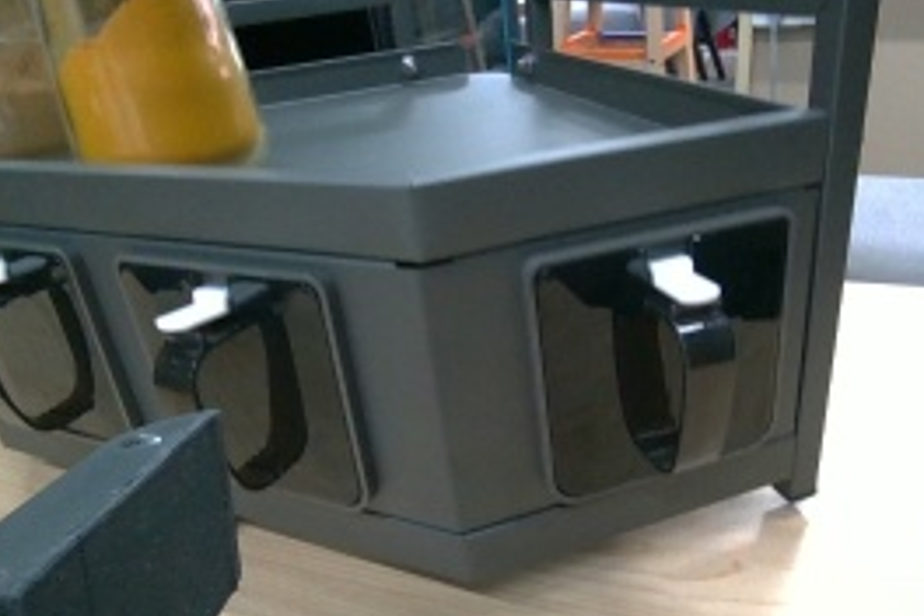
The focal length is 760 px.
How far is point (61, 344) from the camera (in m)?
0.27
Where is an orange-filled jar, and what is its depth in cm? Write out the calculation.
Location: (148, 64)
Endpoints: (62, 83), (232, 43)
Size in pixels = √((232 − 62)² + (83 − 43)²) = 175 px
True size ≈ 5.7 cm
Distance from the camera = focal length × true size ÷ size in pixels = 760 × 5.7 ÷ 175 = 24.8 cm
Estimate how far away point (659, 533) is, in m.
0.28
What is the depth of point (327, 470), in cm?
24.0
